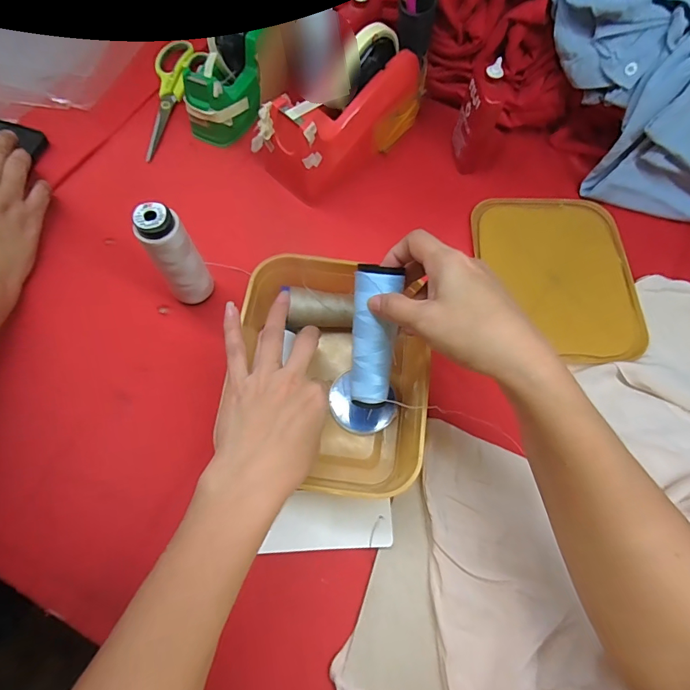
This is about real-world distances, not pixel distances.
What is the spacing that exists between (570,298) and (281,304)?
31.1cm

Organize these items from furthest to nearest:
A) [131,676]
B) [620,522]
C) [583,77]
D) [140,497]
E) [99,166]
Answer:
[99,166] → [583,77] → [140,497] → [620,522] → [131,676]

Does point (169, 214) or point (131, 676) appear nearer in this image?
point (131, 676)

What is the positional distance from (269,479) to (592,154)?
0.533m

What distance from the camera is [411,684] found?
0.326 metres

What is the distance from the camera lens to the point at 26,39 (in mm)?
536

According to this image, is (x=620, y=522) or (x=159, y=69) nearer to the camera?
(x=620, y=522)

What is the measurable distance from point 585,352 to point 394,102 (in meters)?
0.338

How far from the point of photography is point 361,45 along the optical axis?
15.92 inches

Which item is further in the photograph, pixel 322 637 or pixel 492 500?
pixel 492 500

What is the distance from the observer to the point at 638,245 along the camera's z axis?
1.541 ft

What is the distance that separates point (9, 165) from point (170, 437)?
1.003ft

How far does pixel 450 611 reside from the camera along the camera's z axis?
33.7 cm

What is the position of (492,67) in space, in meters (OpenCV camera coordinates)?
(0.145, -0.273, 0.412)

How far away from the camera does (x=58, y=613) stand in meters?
0.327

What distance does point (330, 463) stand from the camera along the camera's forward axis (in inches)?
14.94

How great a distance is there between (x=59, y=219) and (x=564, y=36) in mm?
554

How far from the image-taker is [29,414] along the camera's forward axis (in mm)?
368

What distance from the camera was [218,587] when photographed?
0.232 m

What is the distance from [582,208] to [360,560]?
44.8 centimetres

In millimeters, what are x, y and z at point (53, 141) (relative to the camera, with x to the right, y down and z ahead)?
(-342, -239, 492)

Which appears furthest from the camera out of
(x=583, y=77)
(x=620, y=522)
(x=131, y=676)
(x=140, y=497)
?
(x=583, y=77)

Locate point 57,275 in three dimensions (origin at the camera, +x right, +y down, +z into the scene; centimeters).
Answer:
(-29.0, -7.0, 42.3)
